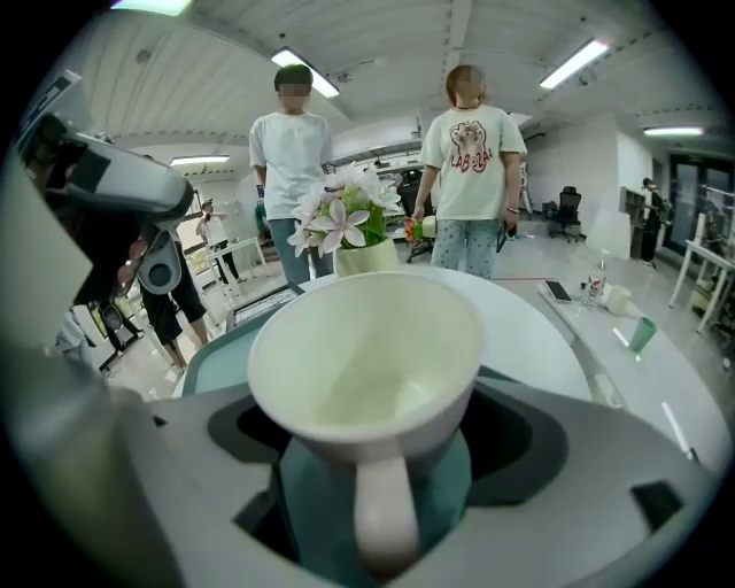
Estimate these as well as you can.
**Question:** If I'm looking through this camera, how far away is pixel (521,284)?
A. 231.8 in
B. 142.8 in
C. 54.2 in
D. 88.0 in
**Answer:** C

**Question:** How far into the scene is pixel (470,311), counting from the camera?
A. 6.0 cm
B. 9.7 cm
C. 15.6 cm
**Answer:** A

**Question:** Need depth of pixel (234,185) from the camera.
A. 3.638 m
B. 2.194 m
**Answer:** A

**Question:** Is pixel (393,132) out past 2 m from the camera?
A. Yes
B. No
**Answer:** A

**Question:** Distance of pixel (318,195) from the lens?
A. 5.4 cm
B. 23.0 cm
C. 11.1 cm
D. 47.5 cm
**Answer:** B

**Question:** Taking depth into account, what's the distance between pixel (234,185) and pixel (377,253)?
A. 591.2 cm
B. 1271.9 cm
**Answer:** A

